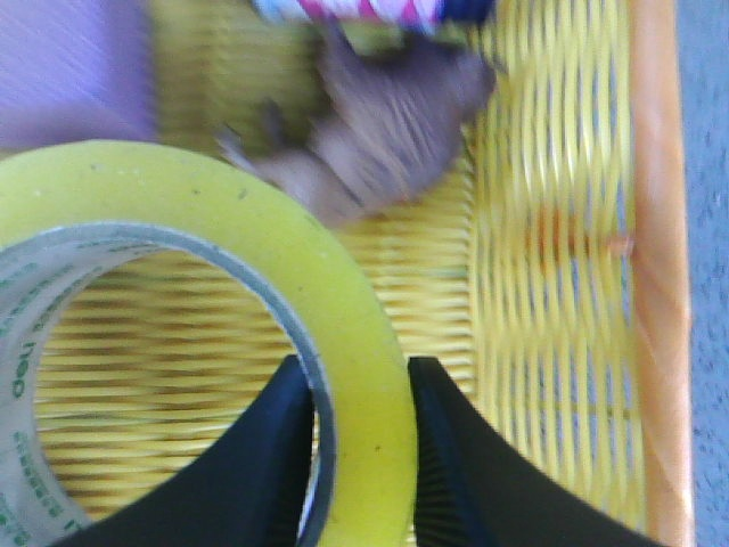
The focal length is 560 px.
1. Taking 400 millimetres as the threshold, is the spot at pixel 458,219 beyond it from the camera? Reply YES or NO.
NO.
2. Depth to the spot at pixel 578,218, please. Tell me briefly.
The spot at pixel 578,218 sits 175 millimetres from the camera.
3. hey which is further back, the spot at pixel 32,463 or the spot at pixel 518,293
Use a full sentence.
Seen from the camera, of the spot at pixel 32,463 and the spot at pixel 518,293 the further one is the spot at pixel 518,293.
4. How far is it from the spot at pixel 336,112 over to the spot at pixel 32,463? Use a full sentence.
Taking depth into account, the spot at pixel 336,112 and the spot at pixel 32,463 are 132 millimetres apart.
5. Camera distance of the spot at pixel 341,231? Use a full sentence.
The spot at pixel 341,231 appears at a camera distance of 210 millimetres.
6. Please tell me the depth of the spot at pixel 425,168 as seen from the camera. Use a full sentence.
The spot at pixel 425,168 is at a depth of 188 millimetres.
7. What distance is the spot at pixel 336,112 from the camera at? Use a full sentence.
Relative to the camera, the spot at pixel 336,112 sits at a depth of 190 millimetres.
